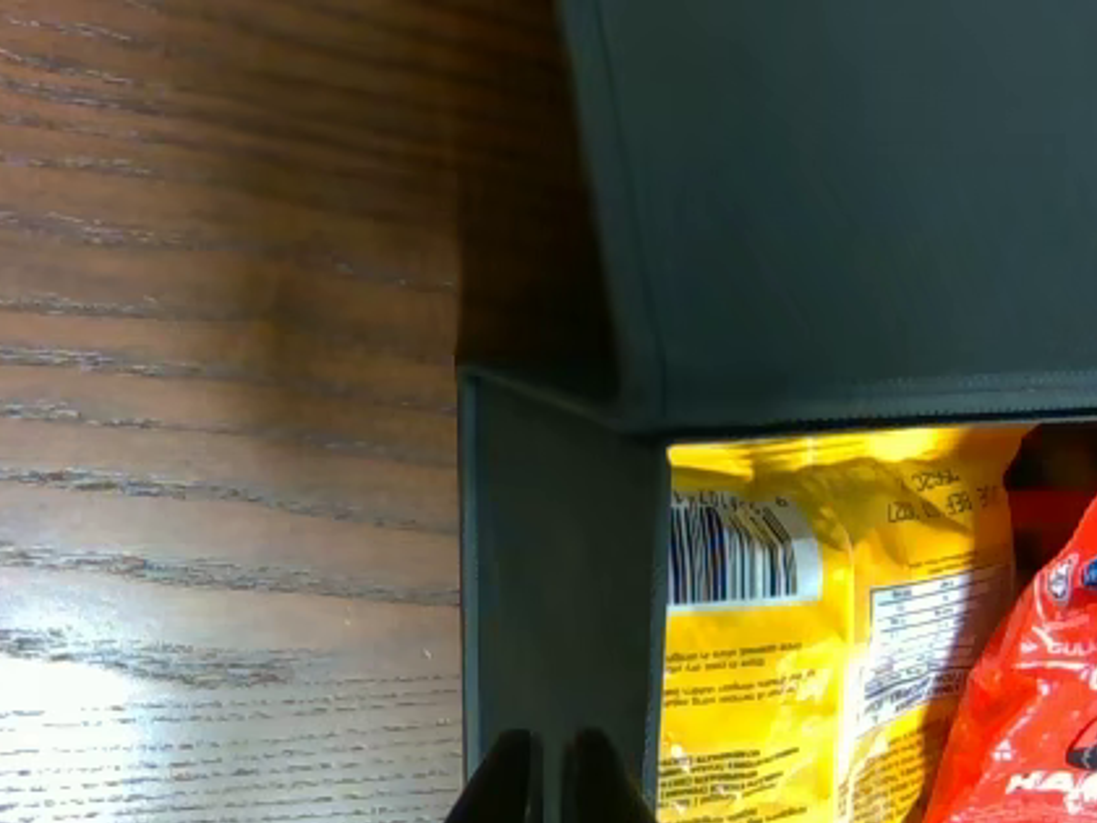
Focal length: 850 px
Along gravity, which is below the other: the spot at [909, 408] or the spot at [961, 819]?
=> spot at [961, 819]
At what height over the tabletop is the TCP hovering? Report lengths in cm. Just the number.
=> 8.1
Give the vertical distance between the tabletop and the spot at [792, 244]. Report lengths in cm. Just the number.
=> 7.8
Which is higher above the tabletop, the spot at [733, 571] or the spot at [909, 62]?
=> spot at [909, 62]
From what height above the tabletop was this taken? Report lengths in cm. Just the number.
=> 16.3
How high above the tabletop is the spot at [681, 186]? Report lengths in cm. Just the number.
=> 7.4
